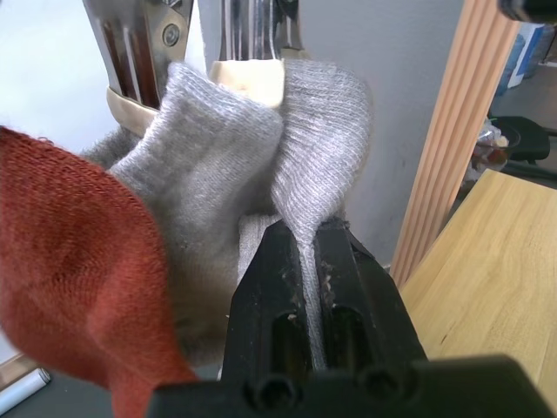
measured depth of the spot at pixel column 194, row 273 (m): 0.10
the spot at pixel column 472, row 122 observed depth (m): 0.31
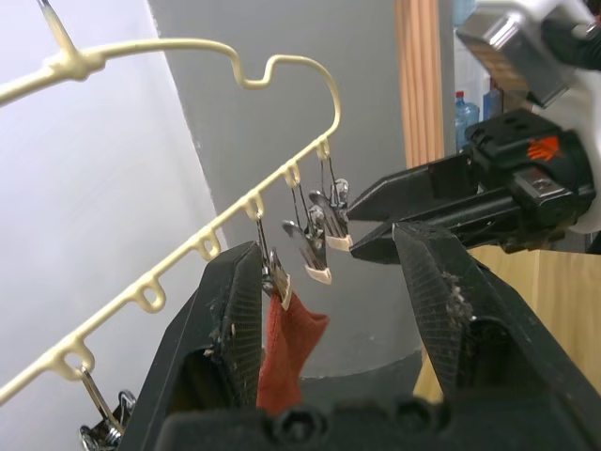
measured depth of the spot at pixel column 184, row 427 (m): 0.06
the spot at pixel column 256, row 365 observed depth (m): 0.08
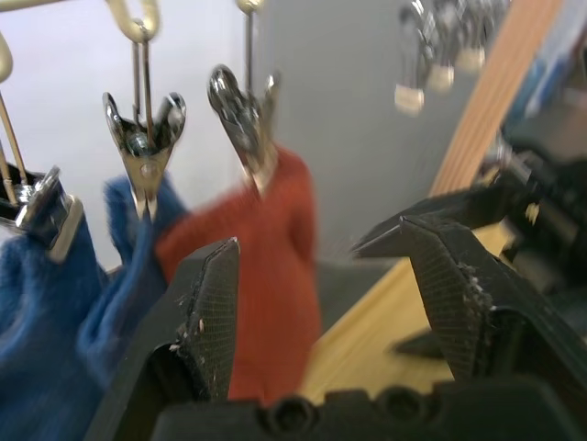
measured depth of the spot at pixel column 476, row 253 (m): 0.08
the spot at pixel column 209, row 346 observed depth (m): 0.07
